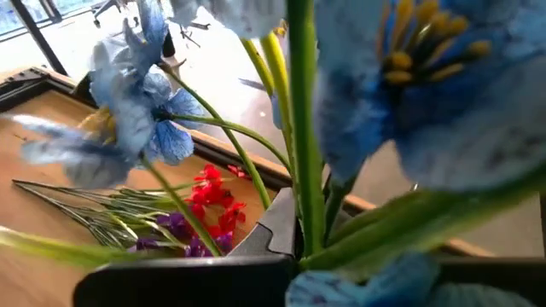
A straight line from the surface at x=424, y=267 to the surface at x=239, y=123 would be 1.82 m long.
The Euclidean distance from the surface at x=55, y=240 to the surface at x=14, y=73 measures 0.48 m.
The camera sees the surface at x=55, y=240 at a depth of 0.33 m.
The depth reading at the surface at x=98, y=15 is 3.03 m.
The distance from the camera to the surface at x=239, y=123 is 1.82 m.
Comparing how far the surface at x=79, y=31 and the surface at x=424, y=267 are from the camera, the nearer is the surface at x=424, y=267.
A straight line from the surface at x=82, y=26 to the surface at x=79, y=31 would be 0.13 m long.
